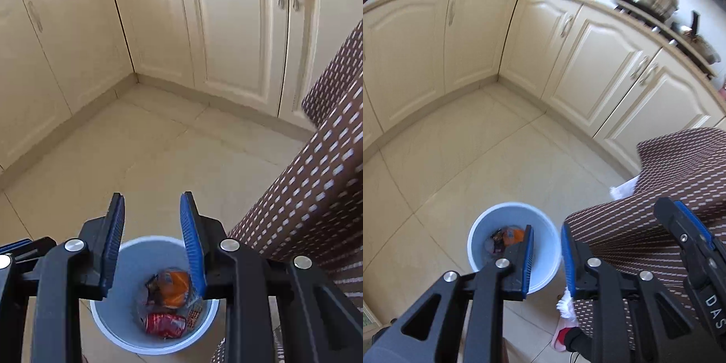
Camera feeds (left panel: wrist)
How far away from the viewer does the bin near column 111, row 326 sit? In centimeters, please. About 41.9 cm.
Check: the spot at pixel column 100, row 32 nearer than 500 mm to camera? no
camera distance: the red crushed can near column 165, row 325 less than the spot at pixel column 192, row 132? yes
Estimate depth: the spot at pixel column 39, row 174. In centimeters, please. Roughly 99.0 cm.
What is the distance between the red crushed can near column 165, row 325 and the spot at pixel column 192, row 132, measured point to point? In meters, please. Estimated: 0.767 m.
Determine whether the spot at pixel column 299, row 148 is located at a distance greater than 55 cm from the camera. yes
